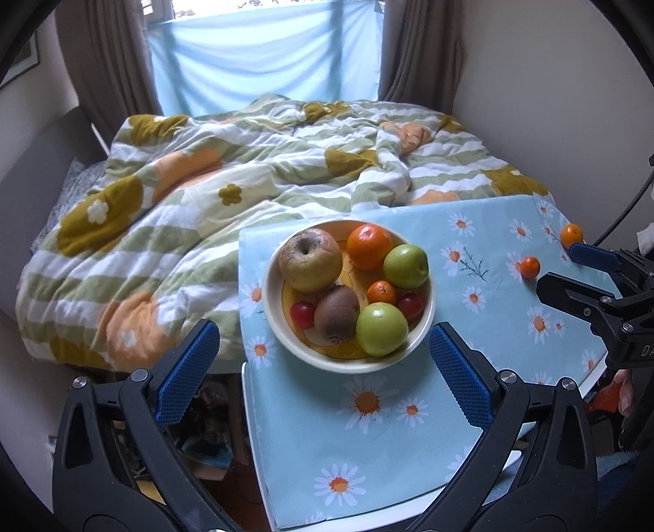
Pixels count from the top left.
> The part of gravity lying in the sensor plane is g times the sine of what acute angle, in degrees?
34
